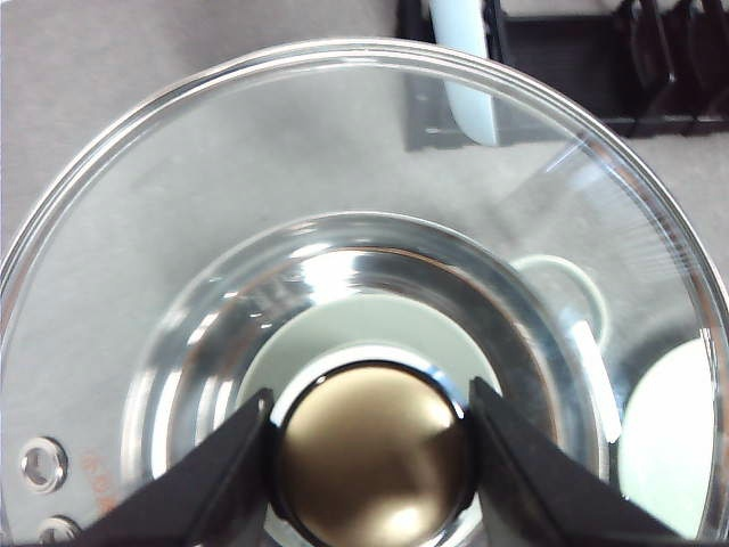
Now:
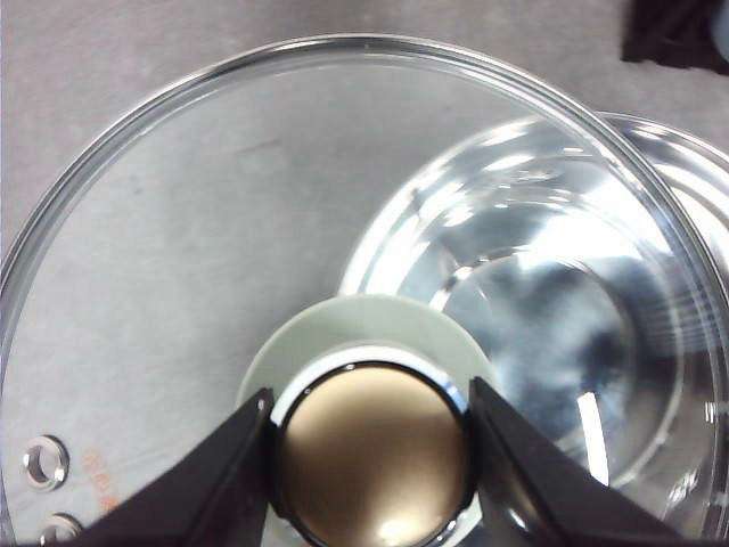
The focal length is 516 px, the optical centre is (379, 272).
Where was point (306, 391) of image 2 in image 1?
moved
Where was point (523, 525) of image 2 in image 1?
on the gripper
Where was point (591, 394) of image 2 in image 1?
hidden
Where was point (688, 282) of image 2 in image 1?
hidden
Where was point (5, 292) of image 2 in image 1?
moved
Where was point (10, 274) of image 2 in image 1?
moved
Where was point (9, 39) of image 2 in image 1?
out of view
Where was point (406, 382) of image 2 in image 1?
moved
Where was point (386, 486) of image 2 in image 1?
moved
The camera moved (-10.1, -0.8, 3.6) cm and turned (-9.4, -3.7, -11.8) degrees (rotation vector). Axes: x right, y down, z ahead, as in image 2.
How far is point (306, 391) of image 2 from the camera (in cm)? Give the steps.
In image 1: it moved, so can't triangulate
Estimated depth ≈ 10.3 cm
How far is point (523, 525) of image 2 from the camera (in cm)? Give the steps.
In image 1: it moves with the camera, so can't triangulate
Estimated depth ≈ 8.7 cm
